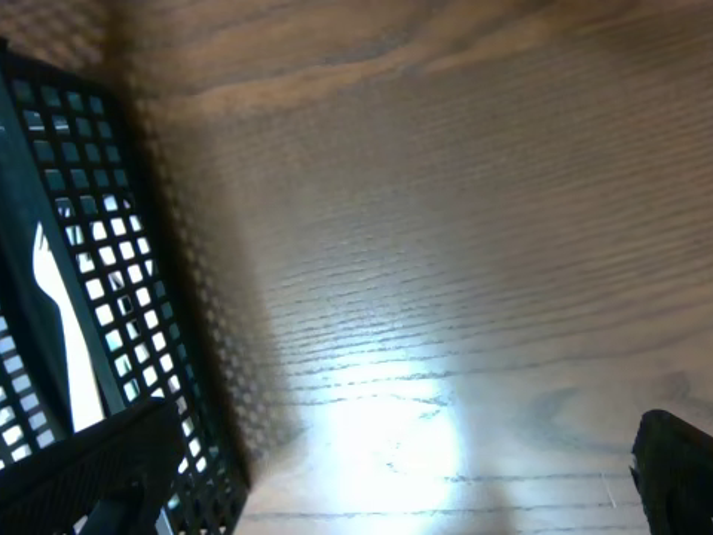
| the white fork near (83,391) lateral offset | Left by 20 centimetres. |
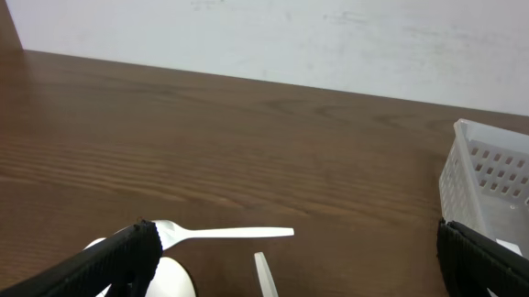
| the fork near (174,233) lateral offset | Left by 11 centimetres. |
